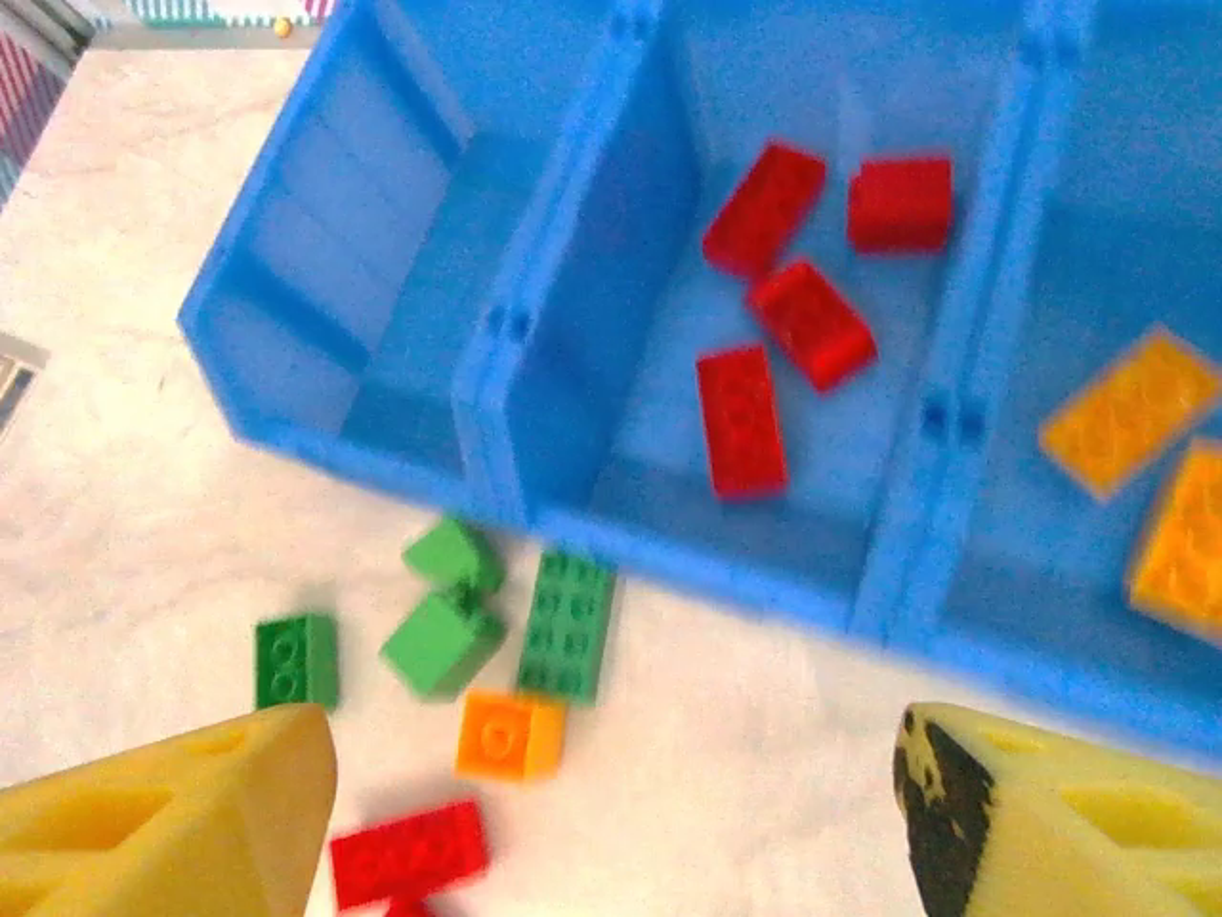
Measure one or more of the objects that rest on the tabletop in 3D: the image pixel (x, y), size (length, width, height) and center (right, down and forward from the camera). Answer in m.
1. green toy brick: [449, 637]; [0.045, 0.036, 0.032]; [-0.071, 0.085, 0.342] m
2. green toy brick: [453, 554]; [0.040, 0.029, 0.031]; [-0.069, 0.049, 0.354] m

